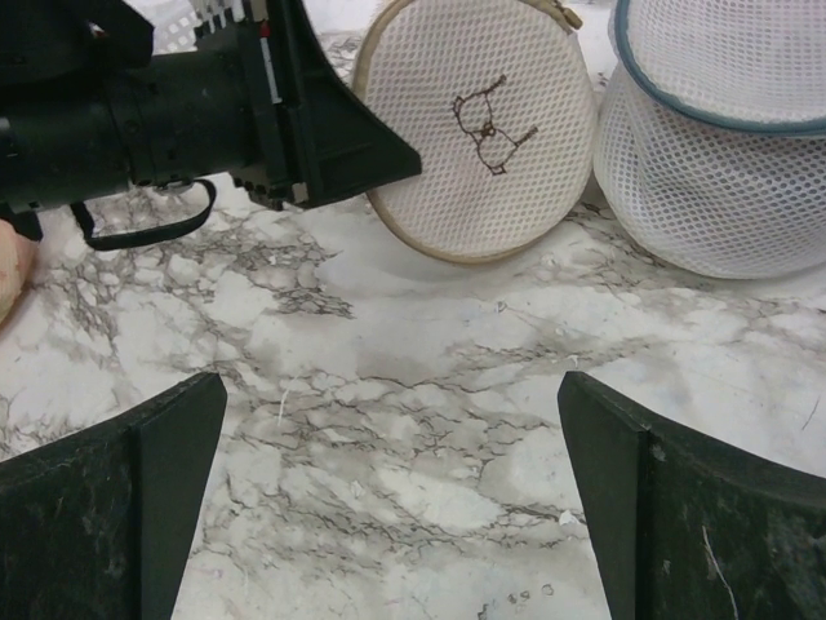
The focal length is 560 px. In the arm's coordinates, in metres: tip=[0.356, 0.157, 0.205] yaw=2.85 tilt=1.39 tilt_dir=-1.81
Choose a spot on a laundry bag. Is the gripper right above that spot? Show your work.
Laundry bag: at (780, 103)
Going straight down, the gripper lands at: (495, 507)
Gap right in the picture ≈ 0.158 m
Gap up in the picture ≈ 0.142 m
Picture right, in the arm's axes = (cos(yaw), sin(yaw)) = (cos(2.85), sin(2.85)) = (-0.958, 0.287)
Picture up, in the arm's axes = (-sin(yaw), cos(yaw)) = (-0.287, -0.958)
Move = gap right * picture right + gap up * picture up = 0.158 * (-0.958, 0.287) + 0.142 * (-0.287, -0.958) = (-0.192, -0.091) m
Goal = tip + move = (0.356, 0.157) + (-0.192, -0.091) = (0.164, 0.066) m
Length of the move = sqrt((-0.192)^2 + (-0.091)^2) = 0.212 m
Lined up (within 0.02 m)? 0.212 >= 0.02, so no
